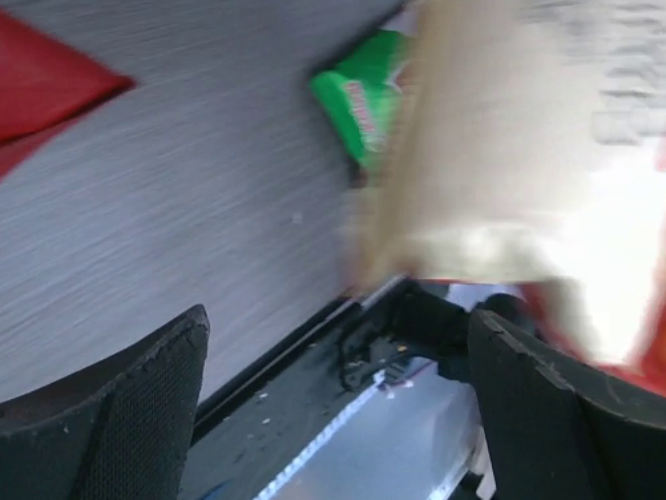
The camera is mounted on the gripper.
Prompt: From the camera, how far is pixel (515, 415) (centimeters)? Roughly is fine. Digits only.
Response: 11

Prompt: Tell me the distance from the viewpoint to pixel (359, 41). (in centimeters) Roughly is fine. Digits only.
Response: 38

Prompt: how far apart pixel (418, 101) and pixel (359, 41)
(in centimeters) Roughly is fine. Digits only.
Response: 27

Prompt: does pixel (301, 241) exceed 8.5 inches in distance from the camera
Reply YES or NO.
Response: YES

